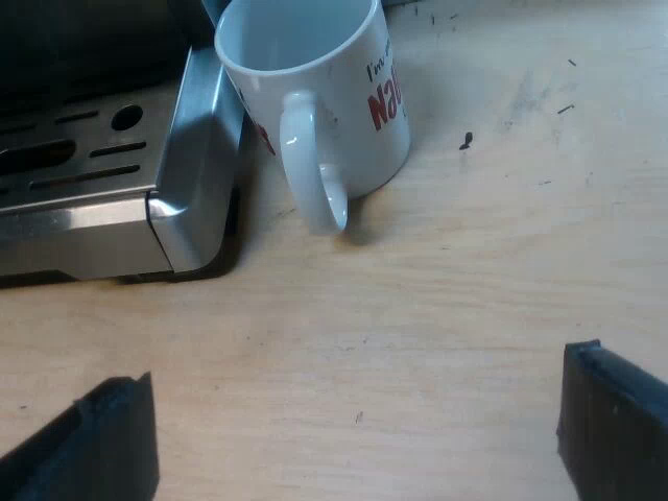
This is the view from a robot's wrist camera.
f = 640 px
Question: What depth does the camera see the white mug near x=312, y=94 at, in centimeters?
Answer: Maybe 28.9 cm.

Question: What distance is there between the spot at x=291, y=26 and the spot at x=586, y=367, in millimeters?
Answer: Around 293 mm.

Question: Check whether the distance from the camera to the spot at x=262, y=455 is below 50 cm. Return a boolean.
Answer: True

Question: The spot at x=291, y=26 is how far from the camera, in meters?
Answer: Approximately 0.343 m.

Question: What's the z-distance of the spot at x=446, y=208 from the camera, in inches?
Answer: I'd say 13.3 in.

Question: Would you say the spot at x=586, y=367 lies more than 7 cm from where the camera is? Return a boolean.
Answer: True

